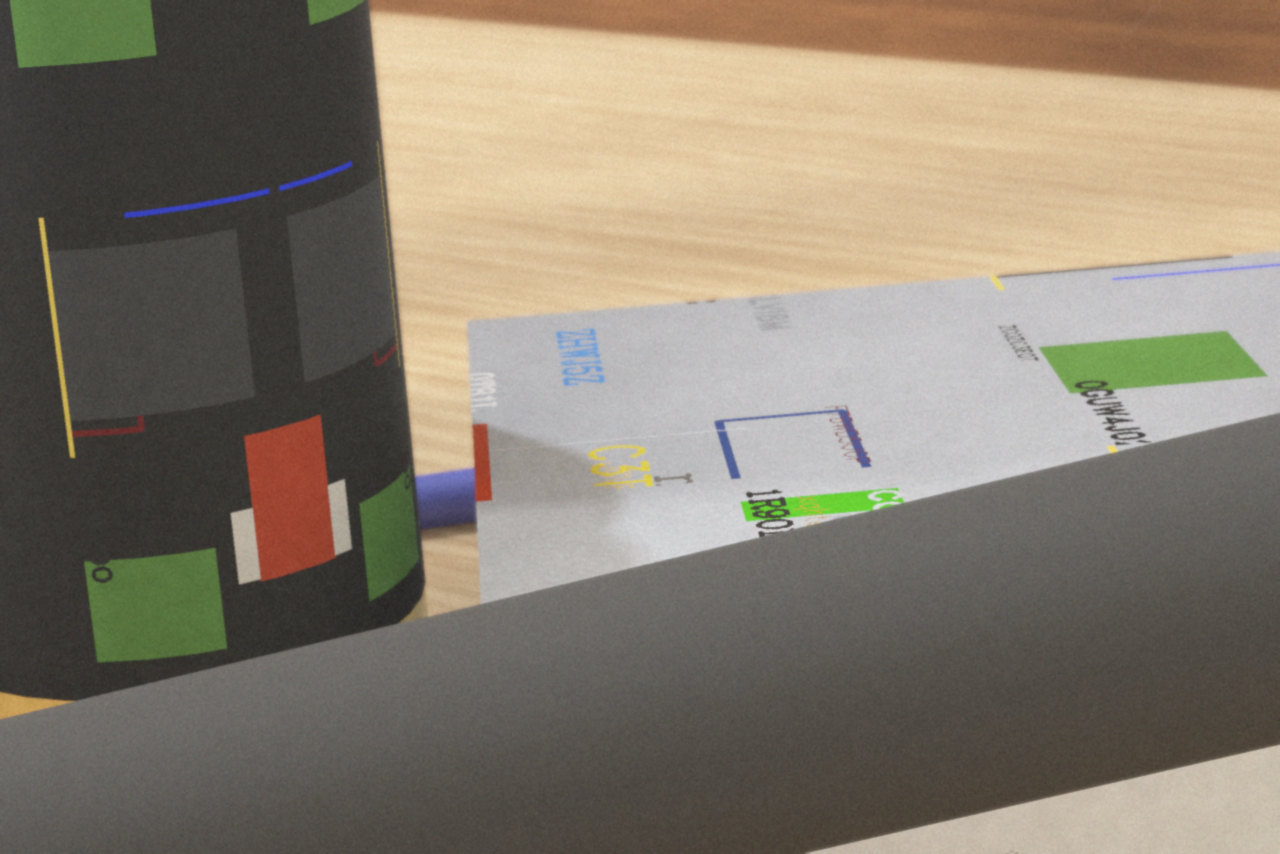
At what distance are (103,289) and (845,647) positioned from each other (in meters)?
0.13

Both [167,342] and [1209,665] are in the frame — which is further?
[167,342]

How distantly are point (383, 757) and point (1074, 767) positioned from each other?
0.149 feet

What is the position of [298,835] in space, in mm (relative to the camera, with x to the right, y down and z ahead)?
(-23, 27, 206)

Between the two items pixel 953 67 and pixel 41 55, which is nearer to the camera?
pixel 41 55

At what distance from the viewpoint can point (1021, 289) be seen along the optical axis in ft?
1.25

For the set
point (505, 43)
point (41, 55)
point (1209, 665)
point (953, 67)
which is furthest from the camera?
point (505, 43)

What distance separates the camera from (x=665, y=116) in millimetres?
651

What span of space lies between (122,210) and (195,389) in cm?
2.0

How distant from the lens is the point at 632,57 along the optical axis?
716 millimetres

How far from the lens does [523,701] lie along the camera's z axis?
0.673 feet

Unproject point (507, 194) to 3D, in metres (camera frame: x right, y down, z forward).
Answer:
(-0.025, -0.044, 0.593)

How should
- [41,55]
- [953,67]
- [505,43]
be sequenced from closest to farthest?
1. [41,55]
2. [953,67]
3. [505,43]

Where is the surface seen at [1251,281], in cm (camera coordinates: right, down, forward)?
(7.4, -1.8, 37.6)

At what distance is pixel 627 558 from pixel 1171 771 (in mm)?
56

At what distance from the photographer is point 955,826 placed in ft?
0.90

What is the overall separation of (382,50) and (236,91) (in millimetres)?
444

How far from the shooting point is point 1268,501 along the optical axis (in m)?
0.20

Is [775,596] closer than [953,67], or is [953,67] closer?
[775,596]

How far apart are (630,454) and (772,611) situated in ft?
0.41

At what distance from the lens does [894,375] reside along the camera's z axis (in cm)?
34.9

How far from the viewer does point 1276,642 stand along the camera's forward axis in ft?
0.65

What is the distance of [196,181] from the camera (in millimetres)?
307
